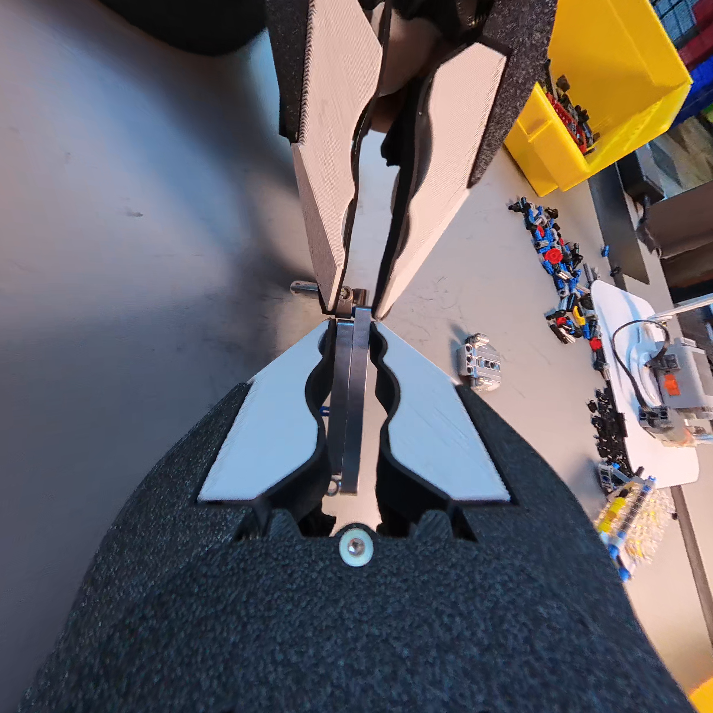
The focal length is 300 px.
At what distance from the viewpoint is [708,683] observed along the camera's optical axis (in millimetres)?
261

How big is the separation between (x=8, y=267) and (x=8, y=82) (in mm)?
88

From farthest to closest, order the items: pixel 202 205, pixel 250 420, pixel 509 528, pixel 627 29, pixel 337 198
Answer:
pixel 627 29
pixel 202 205
pixel 337 198
pixel 250 420
pixel 509 528

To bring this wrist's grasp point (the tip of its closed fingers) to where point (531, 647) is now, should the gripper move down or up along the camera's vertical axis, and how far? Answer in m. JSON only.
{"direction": "down", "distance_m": 0.055}

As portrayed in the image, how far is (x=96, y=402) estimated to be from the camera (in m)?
0.120

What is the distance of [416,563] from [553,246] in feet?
1.205

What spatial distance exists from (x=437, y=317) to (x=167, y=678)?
21.3 cm

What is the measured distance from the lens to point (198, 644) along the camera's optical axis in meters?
0.041

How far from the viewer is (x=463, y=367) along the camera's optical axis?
8.39 inches

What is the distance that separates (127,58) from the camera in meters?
0.159

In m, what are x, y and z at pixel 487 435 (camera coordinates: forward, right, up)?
(0.078, 0.034, -0.021)

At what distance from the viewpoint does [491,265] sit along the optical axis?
26.7 cm

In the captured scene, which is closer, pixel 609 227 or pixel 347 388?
pixel 347 388

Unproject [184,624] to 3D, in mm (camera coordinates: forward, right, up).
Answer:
(43, -25, -39)

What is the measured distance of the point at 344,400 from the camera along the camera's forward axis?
132 mm

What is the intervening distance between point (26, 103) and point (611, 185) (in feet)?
2.127

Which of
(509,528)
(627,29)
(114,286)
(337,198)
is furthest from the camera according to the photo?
(627,29)

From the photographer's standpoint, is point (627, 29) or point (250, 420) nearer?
point (250, 420)

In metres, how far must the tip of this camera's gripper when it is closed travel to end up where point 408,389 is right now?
0.066

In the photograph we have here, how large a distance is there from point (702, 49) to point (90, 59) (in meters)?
5.866

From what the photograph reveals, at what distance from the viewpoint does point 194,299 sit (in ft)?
0.480

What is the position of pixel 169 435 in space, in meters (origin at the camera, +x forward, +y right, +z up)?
(0.129, -0.081, -0.034)

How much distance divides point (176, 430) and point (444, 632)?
0.127 metres

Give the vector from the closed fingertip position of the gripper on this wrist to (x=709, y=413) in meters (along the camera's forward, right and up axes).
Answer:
(0.159, 0.368, -0.074)

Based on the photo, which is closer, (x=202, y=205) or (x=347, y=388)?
(x=347, y=388)

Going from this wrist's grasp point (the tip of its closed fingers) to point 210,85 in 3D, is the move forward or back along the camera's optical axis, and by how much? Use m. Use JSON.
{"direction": "forward", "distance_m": 0.025}

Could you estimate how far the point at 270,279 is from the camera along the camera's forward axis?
16.7cm
